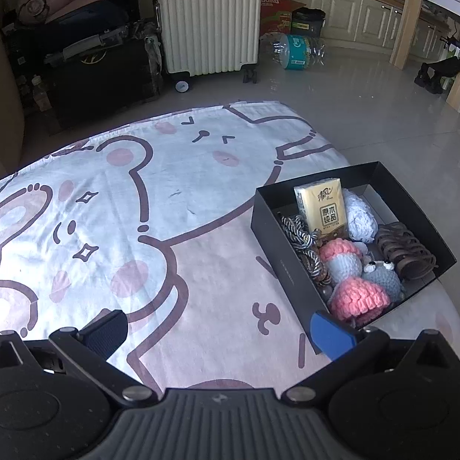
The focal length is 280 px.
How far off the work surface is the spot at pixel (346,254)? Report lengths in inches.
2.1 inches
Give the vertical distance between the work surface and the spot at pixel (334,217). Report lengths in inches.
1.7 inches
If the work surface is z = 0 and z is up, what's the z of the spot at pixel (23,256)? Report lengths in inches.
0.0 inches
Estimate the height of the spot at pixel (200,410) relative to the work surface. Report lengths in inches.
8.3 inches
